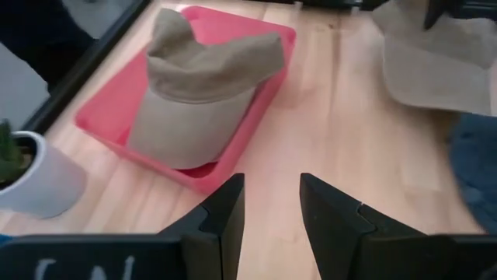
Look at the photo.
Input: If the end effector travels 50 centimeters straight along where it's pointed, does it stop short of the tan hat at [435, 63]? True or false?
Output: False.
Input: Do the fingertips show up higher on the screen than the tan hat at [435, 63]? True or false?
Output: False.
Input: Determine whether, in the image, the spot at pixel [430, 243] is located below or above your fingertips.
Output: Below.
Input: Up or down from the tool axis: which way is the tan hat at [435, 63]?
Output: Up.
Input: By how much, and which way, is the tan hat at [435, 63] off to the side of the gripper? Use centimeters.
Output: 24.1 centimeters to the right.
